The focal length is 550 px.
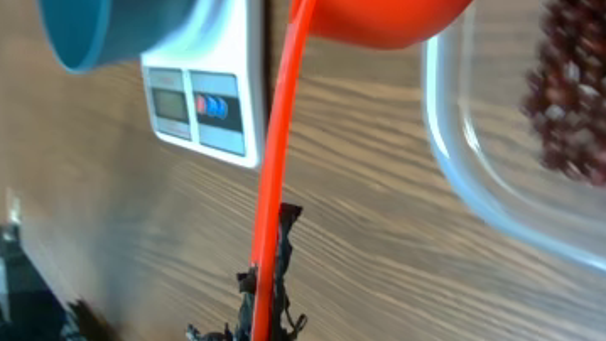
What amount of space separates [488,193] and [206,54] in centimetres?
24.9

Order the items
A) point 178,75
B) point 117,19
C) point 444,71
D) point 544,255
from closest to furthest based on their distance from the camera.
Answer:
1. point 444,71
2. point 544,255
3. point 117,19
4. point 178,75

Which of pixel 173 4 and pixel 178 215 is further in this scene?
pixel 178 215

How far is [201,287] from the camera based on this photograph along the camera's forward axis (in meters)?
0.467

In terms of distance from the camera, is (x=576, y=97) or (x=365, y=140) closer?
(x=576, y=97)

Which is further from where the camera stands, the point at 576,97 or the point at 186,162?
the point at 186,162

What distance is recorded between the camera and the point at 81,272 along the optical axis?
2.516ft

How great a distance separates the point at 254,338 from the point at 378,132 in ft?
0.705

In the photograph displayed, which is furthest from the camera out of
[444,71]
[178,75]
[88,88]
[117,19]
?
[88,88]

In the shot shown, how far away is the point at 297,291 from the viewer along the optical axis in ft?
1.177

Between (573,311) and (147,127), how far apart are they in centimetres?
40.1

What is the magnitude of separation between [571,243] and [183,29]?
0.873 feet

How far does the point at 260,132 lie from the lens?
0.349 metres

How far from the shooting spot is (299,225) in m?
0.347

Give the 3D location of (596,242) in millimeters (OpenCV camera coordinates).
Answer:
(79, 19, 153)

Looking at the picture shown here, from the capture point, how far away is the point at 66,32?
380 mm

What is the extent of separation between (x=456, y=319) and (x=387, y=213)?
0.061m

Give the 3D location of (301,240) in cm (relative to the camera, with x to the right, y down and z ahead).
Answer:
(-0.2, 4.4, 34.7)

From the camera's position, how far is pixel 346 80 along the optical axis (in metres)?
0.298

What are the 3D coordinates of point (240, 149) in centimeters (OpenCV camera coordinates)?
(-4.2, -1.4, 36.0)

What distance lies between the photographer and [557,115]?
17.2cm

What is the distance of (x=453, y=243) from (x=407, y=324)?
0.184 feet

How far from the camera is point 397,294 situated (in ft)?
0.952
